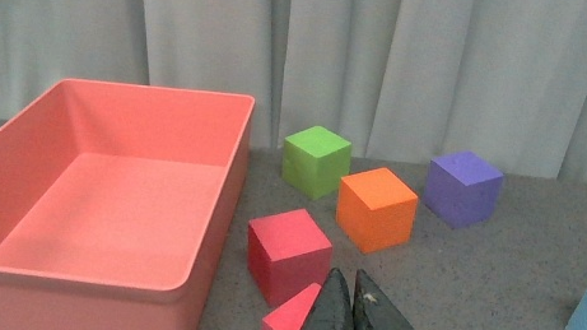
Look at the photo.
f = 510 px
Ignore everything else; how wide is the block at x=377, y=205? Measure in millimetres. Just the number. 94
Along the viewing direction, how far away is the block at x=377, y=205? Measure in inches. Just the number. 20.2
